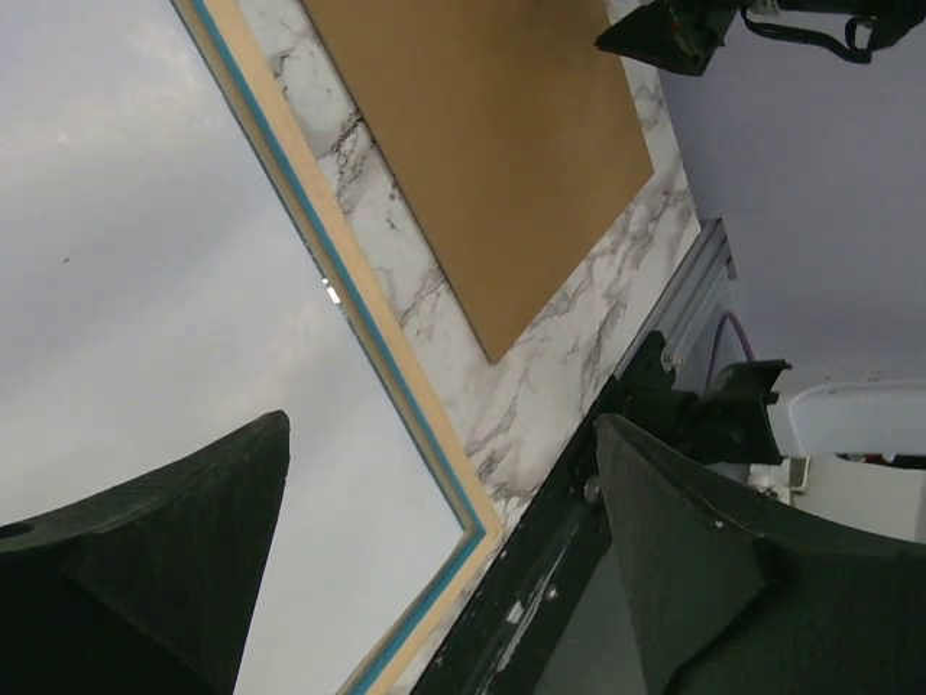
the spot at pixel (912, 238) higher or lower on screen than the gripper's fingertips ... higher
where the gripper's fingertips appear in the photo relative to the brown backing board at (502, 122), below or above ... below
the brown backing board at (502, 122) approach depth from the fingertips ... 316 mm
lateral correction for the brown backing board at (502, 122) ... 33 mm to the right
